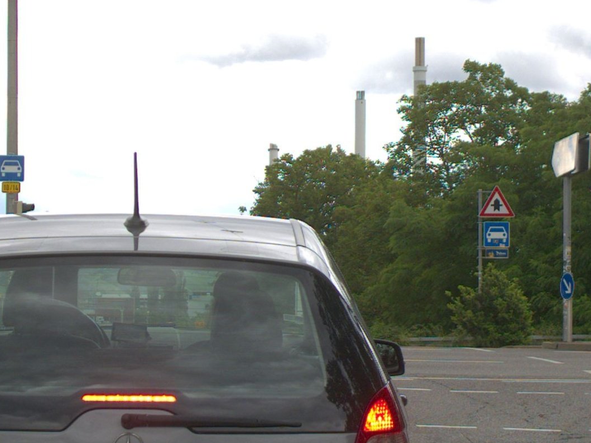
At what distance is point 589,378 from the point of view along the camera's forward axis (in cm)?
2215

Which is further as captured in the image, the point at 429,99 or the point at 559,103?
the point at 429,99

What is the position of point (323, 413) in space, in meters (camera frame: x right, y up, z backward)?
(0.08, -0.52, -5.24)

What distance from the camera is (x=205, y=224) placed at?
6.13m

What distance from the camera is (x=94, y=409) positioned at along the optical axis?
517 cm

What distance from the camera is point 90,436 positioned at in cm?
506

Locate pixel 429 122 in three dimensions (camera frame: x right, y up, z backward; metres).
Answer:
(5.15, 3.76, -73.56)

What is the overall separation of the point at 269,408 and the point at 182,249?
2.10 ft

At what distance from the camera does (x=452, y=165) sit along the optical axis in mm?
75240

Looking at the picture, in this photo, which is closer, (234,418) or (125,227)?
(234,418)

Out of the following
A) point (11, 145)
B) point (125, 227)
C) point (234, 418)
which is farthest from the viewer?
point (11, 145)

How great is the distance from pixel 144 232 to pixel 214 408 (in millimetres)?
561

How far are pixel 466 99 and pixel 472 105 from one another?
0.85 meters

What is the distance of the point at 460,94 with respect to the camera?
7596 centimetres

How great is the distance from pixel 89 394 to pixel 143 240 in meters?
0.59

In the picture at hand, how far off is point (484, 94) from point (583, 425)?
190 ft

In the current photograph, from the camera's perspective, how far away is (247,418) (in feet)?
16.6

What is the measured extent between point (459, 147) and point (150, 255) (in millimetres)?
70611

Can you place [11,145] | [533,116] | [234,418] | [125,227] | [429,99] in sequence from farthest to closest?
[429,99]
[533,116]
[11,145]
[125,227]
[234,418]

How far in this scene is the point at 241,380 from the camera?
551 centimetres

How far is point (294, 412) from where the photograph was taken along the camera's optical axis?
17.2 feet

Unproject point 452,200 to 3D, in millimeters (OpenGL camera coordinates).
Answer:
(5433, 716, -66174)

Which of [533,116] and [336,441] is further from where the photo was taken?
[533,116]
